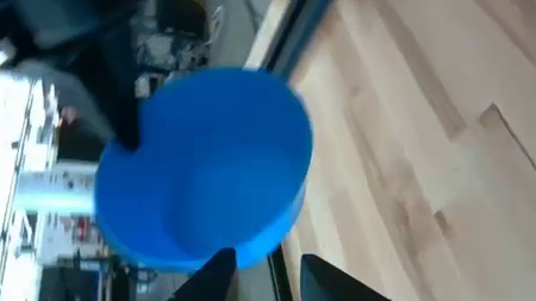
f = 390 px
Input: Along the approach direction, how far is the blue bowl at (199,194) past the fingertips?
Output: 5 inches
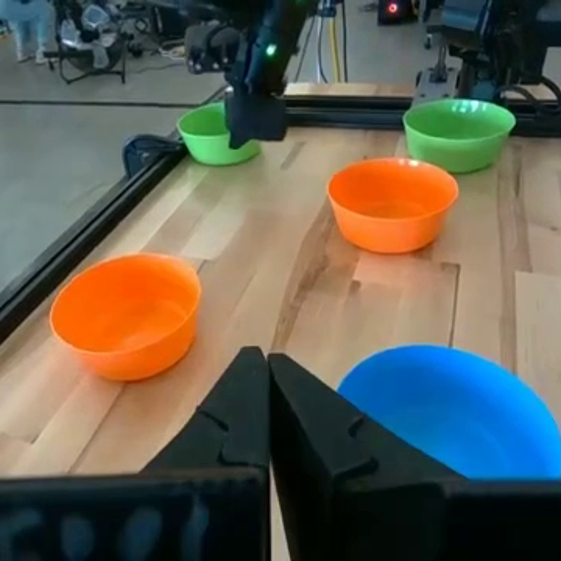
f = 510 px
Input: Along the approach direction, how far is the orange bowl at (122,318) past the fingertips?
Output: 12 inches
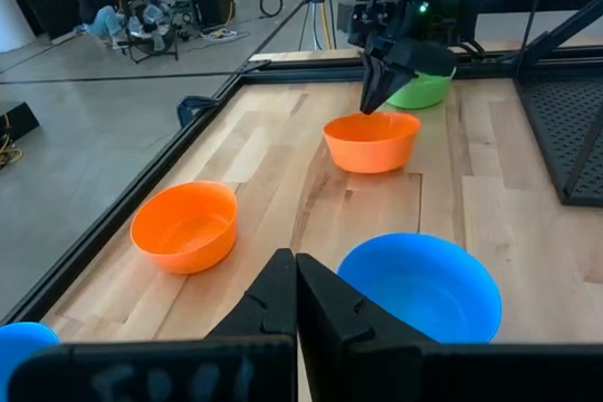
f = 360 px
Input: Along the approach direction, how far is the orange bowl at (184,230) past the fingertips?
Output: 12 inches
